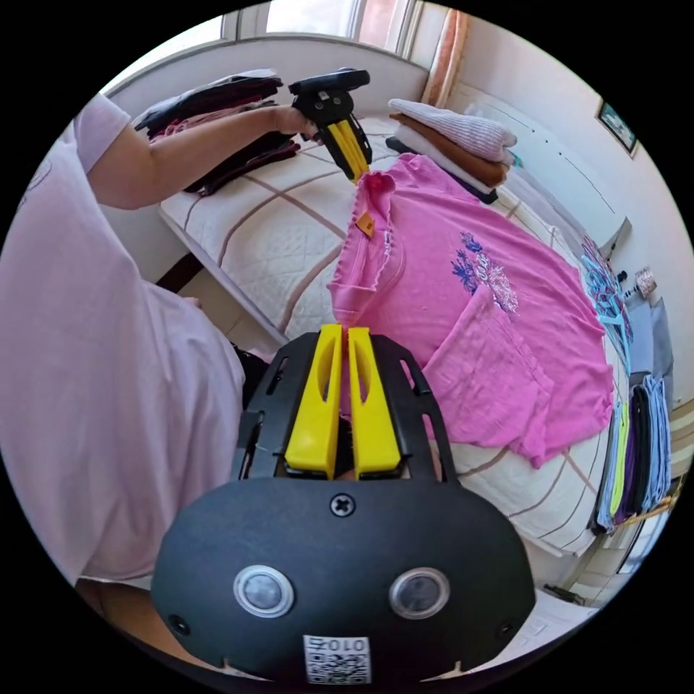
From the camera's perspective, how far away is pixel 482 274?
260 mm

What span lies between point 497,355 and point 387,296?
166mm

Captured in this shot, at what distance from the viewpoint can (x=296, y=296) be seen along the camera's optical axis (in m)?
0.259

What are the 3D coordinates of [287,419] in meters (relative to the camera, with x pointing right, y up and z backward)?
(-0.021, -0.024, -0.072)

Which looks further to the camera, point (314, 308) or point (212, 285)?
point (212, 285)

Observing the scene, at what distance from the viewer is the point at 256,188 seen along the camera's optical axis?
0.953 ft

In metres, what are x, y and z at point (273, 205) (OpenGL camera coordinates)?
(-0.120, 0.254, -0.278)

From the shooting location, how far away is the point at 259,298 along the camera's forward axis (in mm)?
290

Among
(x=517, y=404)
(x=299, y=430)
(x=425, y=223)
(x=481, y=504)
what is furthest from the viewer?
(x=425, y=223)

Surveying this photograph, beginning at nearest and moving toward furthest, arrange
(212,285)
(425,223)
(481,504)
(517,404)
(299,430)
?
1. (481,504)
2. (299,430)
3. (517,404)
4. (425,223)
5. (212,285)

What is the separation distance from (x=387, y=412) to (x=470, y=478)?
29.3 cm

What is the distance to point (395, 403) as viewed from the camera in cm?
7.8

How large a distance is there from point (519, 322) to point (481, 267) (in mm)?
106

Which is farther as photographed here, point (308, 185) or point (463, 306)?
point (308, 185)

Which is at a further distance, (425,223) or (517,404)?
(425,223)

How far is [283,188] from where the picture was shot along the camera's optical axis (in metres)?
0.291

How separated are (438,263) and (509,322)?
0.139 m

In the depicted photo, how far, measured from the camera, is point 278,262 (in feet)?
0.854

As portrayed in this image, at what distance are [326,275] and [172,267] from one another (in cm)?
103.6

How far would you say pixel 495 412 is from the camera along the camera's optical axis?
0.673 ft

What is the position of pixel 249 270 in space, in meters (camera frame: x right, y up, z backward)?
(-0.148, 0.132, -0.279)

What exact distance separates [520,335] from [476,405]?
147 millimetres

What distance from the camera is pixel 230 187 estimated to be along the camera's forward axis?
295mm
